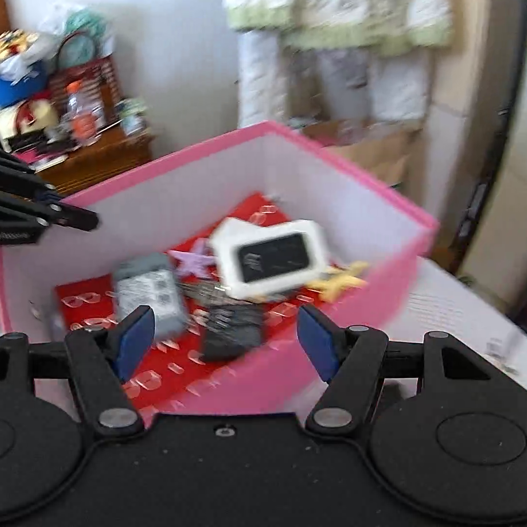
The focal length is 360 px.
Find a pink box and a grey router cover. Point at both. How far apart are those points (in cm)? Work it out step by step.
Pink box: pixel (332, 164), depth ≈ 30.0 cm
Grey router cover: pixel (147, 293), depth ≈ 31.4 cm
Difference across the image ≈ 19.6 cm
Depth difference = 31.4 - 30.0 = 1.4 cm
Distance = sqrt(difference across the image^2 + depth difference^2) = sqrt(19.6^2 + 1.4^2) = 19.6 cm
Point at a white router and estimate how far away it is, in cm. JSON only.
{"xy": [271, 257], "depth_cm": 31.9}
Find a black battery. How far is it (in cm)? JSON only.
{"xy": [232, 330], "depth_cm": 27.3}
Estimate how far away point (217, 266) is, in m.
0.345
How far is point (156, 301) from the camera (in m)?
0.306
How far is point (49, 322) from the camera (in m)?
0.293
